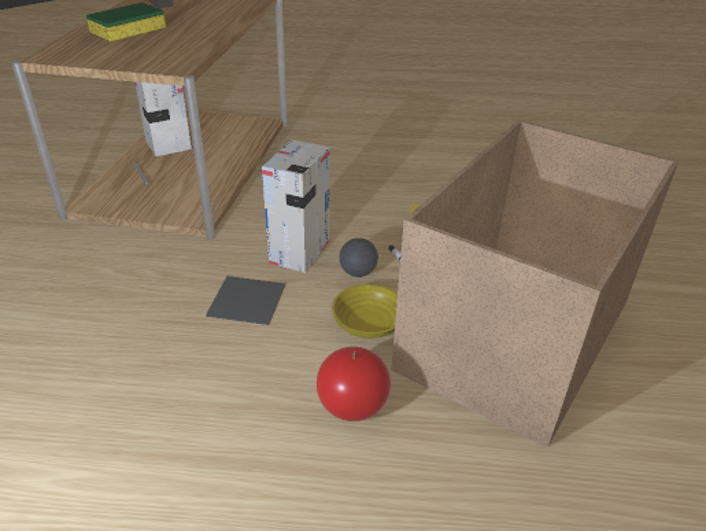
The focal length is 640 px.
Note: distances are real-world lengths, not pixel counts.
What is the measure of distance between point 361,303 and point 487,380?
0.234 m

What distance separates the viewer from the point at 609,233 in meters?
0.860

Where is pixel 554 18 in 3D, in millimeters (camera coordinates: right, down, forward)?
(614, -752, 1988)

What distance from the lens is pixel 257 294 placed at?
0.897 m

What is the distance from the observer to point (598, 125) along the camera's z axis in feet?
4.504

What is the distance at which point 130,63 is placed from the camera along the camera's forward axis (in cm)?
89.4

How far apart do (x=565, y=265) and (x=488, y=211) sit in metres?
0.147

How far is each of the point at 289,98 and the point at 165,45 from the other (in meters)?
0.530

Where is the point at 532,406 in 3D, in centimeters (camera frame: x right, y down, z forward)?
(19.1, 15.1, 68.5)

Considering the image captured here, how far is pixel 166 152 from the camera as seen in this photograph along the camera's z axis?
1.204 metres

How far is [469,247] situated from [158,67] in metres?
0.526

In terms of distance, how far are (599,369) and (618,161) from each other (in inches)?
10.20

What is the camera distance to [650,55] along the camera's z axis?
173.0 centimetres

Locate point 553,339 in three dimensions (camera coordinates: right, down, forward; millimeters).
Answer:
(194, 72, 625)

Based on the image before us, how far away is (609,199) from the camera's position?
837mm

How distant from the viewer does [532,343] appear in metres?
0.642

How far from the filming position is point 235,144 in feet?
4.083

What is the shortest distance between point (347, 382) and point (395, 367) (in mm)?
118
